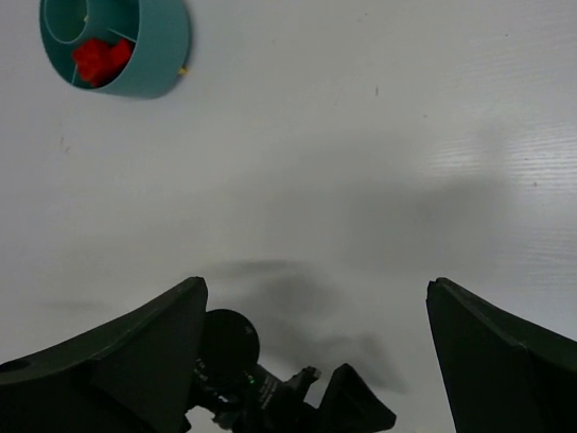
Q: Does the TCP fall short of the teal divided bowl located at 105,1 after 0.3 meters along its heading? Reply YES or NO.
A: YES.
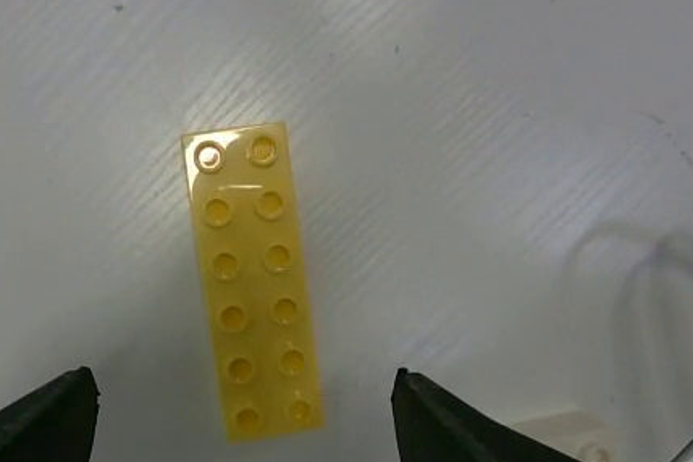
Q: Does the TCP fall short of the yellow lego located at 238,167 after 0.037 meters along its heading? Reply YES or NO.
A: YES.
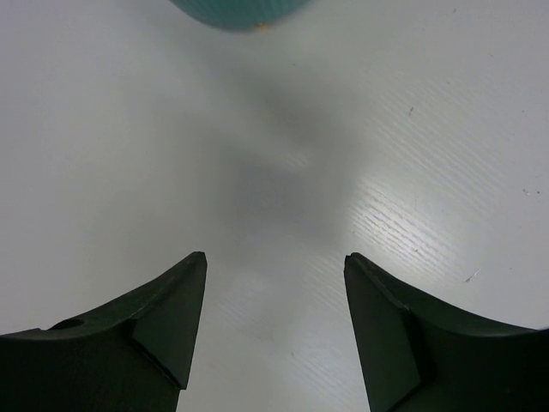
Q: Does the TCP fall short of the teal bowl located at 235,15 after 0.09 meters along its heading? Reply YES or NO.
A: YES.
